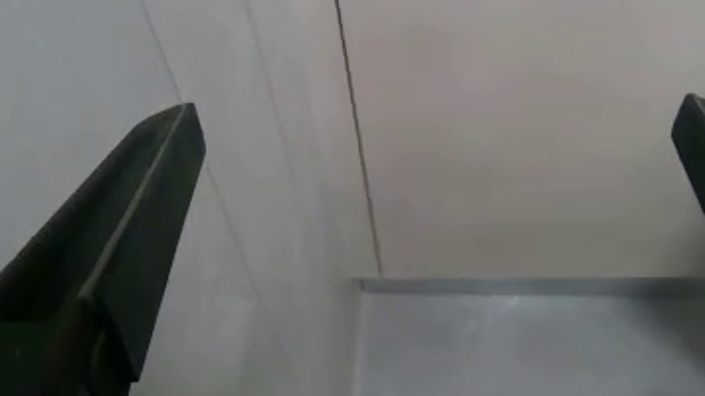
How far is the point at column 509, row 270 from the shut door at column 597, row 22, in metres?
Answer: The distance is about 0.323 metres.
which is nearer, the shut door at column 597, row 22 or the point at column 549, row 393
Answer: The shut door at column 597, row 22 sits closer.
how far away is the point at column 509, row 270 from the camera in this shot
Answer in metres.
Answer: The depth is 0.712 metres.
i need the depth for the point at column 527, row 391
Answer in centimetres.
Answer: Estimated at 74.9 centimetres.
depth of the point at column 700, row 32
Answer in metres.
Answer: Roughly 0.465 metres from the viewpoint.
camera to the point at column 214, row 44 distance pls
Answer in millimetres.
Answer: 318 millimetres or so.
